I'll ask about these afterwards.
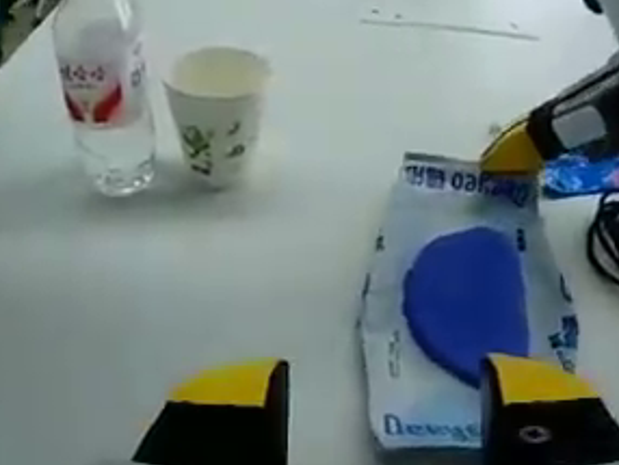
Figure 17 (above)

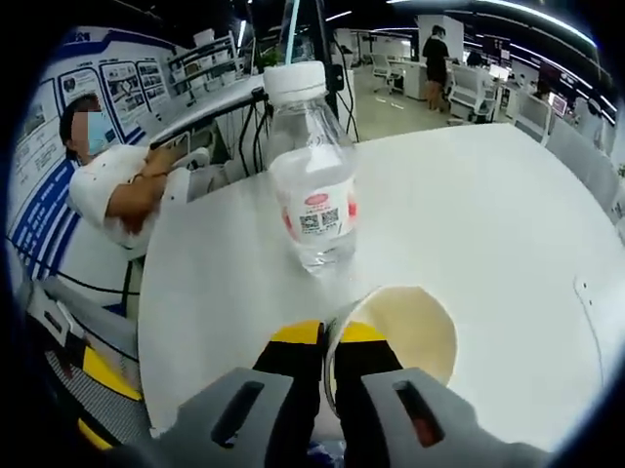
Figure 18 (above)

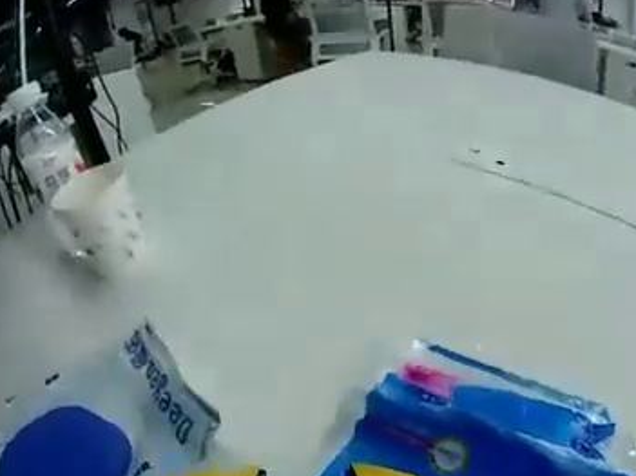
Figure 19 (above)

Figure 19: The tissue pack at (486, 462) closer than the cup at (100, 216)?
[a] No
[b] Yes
b
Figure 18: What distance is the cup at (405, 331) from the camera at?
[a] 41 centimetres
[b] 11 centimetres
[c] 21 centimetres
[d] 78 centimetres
b
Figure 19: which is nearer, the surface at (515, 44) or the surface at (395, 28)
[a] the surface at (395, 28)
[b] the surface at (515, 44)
b
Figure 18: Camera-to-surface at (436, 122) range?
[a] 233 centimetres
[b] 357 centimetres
a
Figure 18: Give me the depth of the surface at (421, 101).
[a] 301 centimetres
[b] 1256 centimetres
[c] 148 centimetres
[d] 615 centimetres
a
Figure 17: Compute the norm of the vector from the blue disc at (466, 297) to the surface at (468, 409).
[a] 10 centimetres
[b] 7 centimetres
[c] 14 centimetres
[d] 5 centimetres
b
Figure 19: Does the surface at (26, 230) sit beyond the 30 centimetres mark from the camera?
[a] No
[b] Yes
b
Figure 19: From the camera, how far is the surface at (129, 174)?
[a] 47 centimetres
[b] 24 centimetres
a
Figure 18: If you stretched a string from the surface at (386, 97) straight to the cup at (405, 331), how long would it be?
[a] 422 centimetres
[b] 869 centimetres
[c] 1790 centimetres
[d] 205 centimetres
a
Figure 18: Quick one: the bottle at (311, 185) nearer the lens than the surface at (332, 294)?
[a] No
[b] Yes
b
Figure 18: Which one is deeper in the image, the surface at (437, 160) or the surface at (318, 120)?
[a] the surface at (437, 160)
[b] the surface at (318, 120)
a
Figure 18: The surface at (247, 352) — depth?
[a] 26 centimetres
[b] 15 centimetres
b
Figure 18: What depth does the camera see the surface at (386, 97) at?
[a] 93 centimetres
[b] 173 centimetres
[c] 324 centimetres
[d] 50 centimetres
c
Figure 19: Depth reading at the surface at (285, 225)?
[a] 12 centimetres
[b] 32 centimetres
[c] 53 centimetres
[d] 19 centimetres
b
